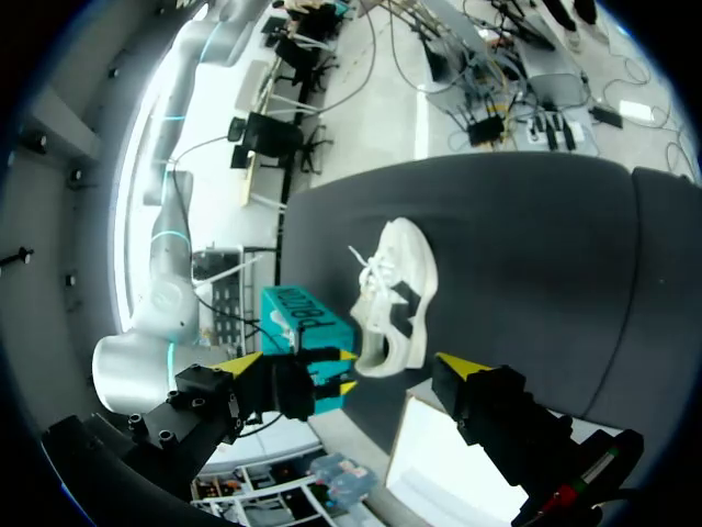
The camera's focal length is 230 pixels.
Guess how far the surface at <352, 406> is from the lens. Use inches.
About 23.8 inches from the camera.
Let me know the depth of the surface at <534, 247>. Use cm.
24.5 centimetres.
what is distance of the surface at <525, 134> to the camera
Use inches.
Close to 25.6 inches.
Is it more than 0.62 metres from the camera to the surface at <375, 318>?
No.
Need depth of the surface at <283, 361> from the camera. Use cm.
Close to 26.2 centimetres.
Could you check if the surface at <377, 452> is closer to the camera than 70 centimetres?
No.
